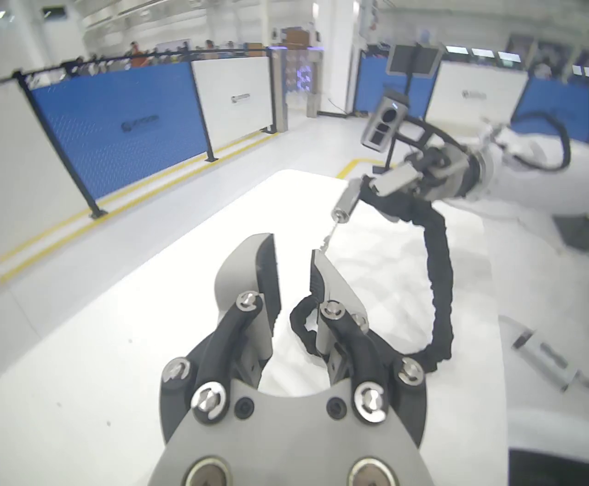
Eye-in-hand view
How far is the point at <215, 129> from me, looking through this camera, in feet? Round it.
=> The point at <215, 129> sits about 9 feet away.
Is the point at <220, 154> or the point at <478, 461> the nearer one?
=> The point at <478, 461> is closest.
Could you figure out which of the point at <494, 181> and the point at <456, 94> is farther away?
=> The farther one is the point at <456, 94>.
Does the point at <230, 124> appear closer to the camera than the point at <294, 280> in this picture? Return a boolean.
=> False
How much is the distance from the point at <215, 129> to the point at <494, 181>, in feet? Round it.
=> Best guess: 10 feet.
